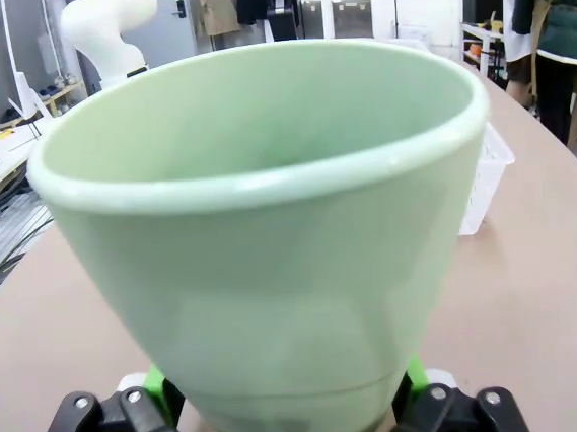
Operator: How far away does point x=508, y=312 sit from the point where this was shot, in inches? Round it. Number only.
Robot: 8
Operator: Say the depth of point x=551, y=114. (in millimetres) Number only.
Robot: 1471
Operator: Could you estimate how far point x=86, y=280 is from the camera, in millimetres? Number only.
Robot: 262
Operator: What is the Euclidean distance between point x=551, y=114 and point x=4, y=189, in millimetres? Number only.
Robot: 2219
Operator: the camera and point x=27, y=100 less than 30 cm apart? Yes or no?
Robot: no
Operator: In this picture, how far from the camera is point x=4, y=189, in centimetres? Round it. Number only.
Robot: 74
